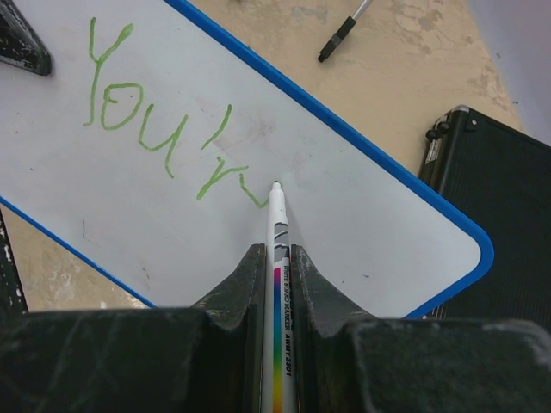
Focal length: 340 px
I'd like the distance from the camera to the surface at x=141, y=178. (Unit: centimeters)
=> Approximately 21 centimeters.
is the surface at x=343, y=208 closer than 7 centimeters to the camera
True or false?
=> false
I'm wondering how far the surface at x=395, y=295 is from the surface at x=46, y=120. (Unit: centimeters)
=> It comes to 23 centimeters.
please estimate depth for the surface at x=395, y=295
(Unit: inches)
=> The camera is 8 inches from the surface at x=395, y=295.
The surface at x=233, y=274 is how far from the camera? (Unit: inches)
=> Somewhere near 4 inches.
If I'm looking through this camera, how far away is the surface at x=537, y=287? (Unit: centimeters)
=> 40 centimeters or so.
